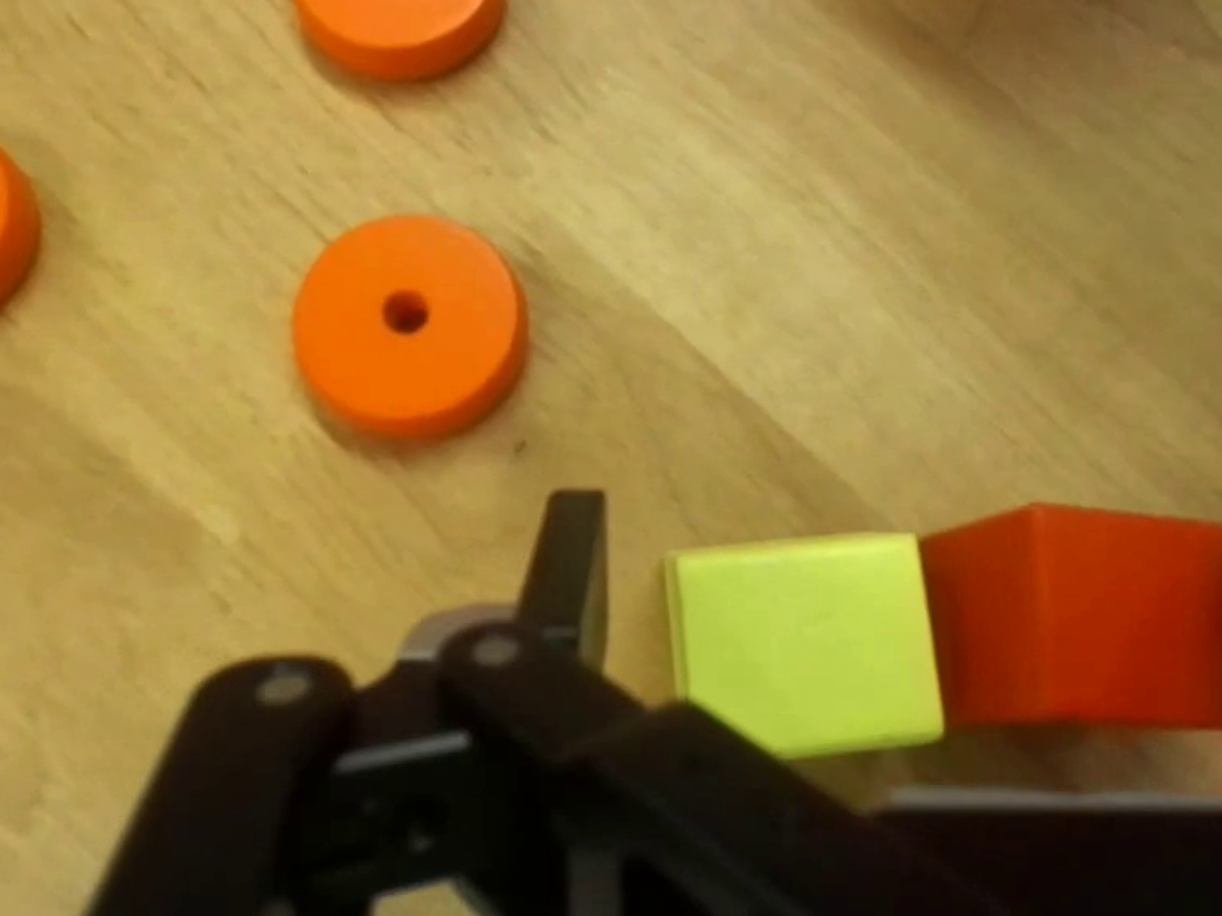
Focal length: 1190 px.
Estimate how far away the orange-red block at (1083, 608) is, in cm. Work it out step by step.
Physical span ≈ 2.9 cm
Edges: (1083, 508), (1083, 722)
Span in the image = 722 - 508 = 214 px
Depth = focal length * physical span / span in the image = 1190 * 2.9 / 214 = 16.1 cm
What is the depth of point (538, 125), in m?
0.211
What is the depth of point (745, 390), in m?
0.199
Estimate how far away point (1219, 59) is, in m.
0.225
